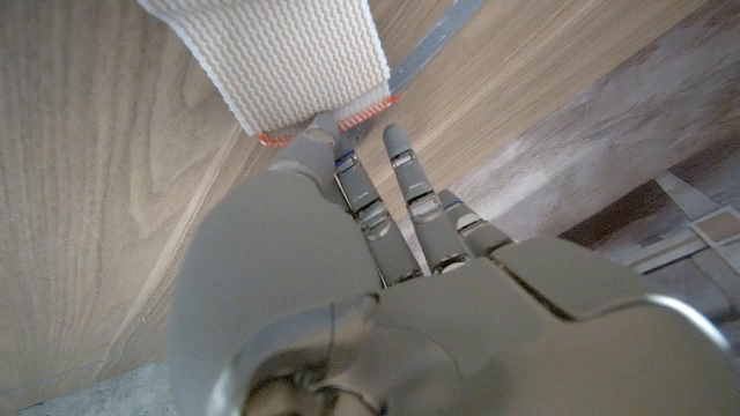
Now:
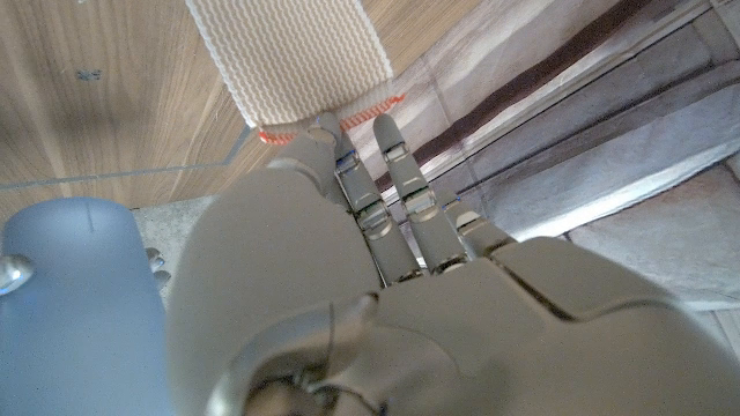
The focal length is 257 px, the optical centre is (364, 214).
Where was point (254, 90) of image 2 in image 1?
moved
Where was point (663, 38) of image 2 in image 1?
[660, 268]
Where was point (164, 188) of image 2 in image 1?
[80, 380]
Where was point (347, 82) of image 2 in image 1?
moved
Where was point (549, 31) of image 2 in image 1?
[524, 229]
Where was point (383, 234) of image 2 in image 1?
moved
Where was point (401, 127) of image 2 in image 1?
hidden
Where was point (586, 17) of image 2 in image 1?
[562, 224]
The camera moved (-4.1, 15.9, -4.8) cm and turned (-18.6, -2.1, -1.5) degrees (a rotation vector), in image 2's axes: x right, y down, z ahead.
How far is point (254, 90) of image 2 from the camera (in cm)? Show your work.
Match in image 1: it moved, so can't triangulate
Depth ≈ 11.8 cm
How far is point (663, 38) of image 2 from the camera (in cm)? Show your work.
Match in image 1: (660, 268)
Lens distortion: small, but non-square pixels can throw off triangulation
Depth ≈ 29.3 cm
